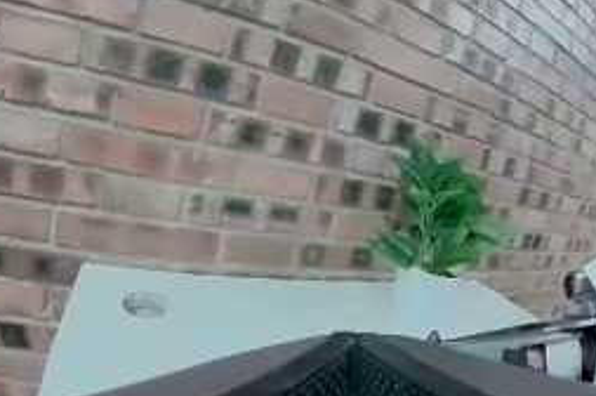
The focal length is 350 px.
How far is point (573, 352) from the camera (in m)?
0.177
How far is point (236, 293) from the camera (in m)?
0.488
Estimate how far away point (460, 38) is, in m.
0.641
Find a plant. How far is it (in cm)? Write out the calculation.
Position in the image: (446, 229)
Edge pixels: (431, 273), (466, 167)
Size in the image = √((466 - 431)² + (273 - 167)²) = 112 px
True size ≈ 17.0 cm
Depth = focal length · true size / size in the image = 350 · 17.0 / 112 = 53.1 cm
